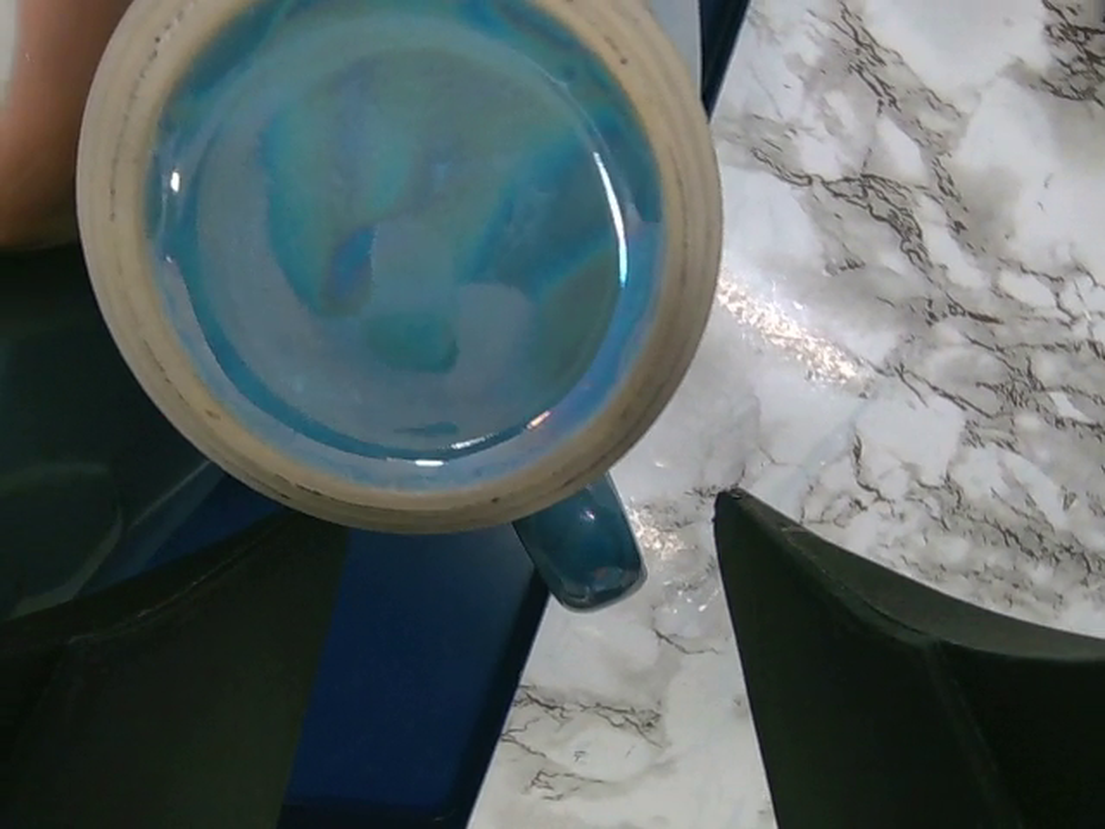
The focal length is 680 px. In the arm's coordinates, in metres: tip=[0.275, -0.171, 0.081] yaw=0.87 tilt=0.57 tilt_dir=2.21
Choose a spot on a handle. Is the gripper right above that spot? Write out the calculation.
Handle: at (580, 544)
Spot straight below the gripper: (528, 508)
Gap right in the image ≈ 0.006 m
Gap up in the image ≈ 0.007 m (measured parallel to the ground, though from here the point appears below the landing spot)
Image right, in the arm's axes = (cos(yaw), sin(yaw)) = (cos(0.87), sin(0.87)) = (0.645, 0.764)
Image up, in the arm's axes = (-sin(yaw), cos(yaw)) = (-0.764, 0.645)
Move = gap right * image right + gap up * image up = 0.006 * (0.645, 0.764) + 0.007 * (-0.764, 0.645) = (-0.001, 0.009) m
Goal = tip + move = (0.275, -0.171) + (-0.001, 0.009) = (0.274, -0.162) m
Distance to move = sqrt((-0.001)^2 + 0.009^2) = 0.009 m
Lined up (within 0.02 m)? 0.009 < 0.02, so yes
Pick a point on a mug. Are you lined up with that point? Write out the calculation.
Mug: at (401, 240)
Spot straight below the gripper: (528, 508)
Gap right in the image ≈ -0.020 m
Gap up in the image ≈ 0.061 m
Image right, in the arm's axes = (cos(yaw), sin(yaw)) = (cos(0.87), sin(0.87)) = (0.645, 0.764)
Image up, in the arm's axes = (-sin(yaw), cos(yaw)) = (-0.764, 0.645)
Move = gap right * image right + gap up * image up = -0.020 * (0.645, 0.764) + 0.061 * (-0.764, 0.645) = (-0.060, 0.024) m
Goal = tip + move = (0.275, -0.171) + (-0.060, 0.024) = (0.215, -0.147) m
Distance to move = sqrt((-0.060)^2 + 0.024^2) = 0.065 m
Lined up (within 0.02 m)? 0.065 >= 0.02, so no
